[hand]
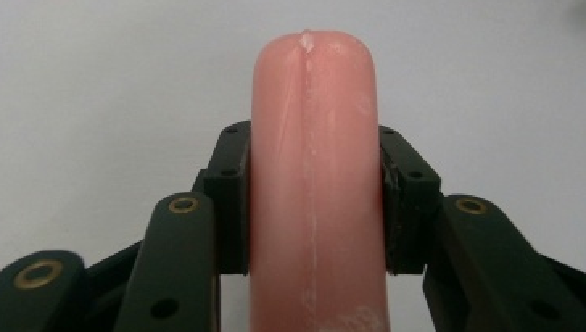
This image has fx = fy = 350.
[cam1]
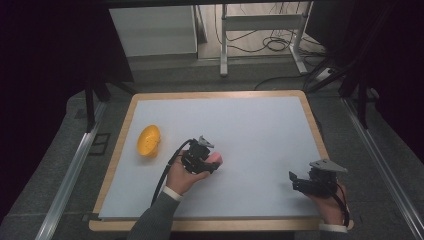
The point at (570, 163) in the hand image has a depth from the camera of 7.6 in.
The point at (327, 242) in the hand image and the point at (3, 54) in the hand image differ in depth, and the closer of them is the point at (327, 242) in the hand image.
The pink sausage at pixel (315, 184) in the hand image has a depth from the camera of 2.8 in.
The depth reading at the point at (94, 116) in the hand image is 6.5 in.
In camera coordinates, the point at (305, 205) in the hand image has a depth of 2.7 in.
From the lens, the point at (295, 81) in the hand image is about 2.9 in away.
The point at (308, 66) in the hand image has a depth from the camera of 2.9 in.
